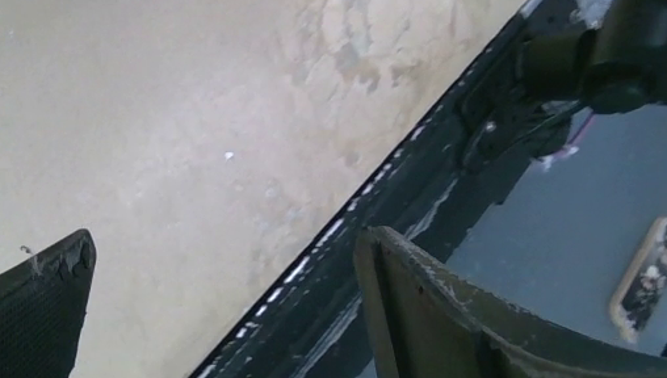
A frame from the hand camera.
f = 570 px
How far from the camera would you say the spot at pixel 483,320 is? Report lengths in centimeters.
9.1
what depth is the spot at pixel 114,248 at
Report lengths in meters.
0.337
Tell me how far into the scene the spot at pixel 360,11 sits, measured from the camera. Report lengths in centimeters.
43.2
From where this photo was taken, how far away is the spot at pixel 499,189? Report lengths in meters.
0.550
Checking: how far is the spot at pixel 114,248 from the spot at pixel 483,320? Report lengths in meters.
0.293
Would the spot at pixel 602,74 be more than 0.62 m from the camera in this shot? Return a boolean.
false
